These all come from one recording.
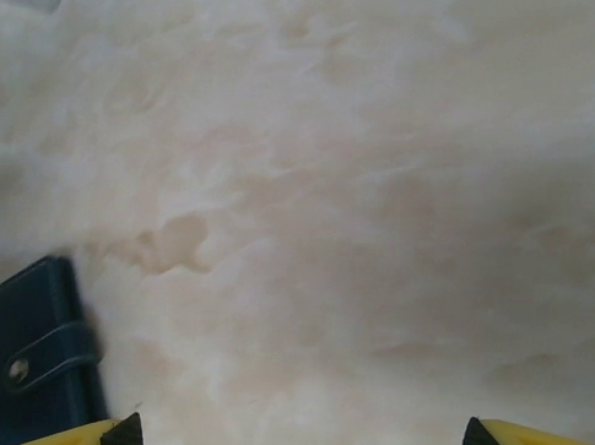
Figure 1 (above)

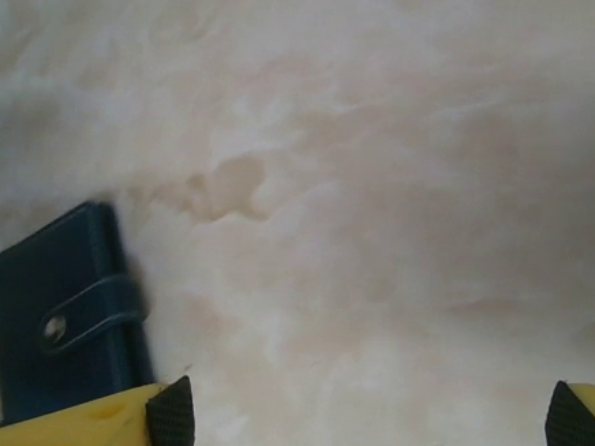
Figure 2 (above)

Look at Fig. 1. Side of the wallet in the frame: left.
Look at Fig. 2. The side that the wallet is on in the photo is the left.
